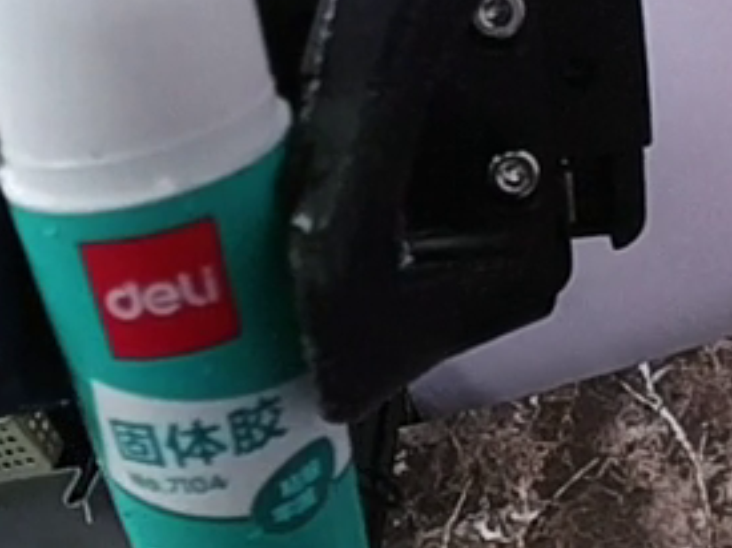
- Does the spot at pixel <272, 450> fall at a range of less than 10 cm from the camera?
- Yep
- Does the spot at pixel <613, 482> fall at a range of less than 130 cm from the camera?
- Yep
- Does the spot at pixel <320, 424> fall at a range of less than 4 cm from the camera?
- Nope
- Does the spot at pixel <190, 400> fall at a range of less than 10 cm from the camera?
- Yep
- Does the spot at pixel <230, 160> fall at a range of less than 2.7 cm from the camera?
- Nope
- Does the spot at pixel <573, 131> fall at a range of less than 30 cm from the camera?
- Yep
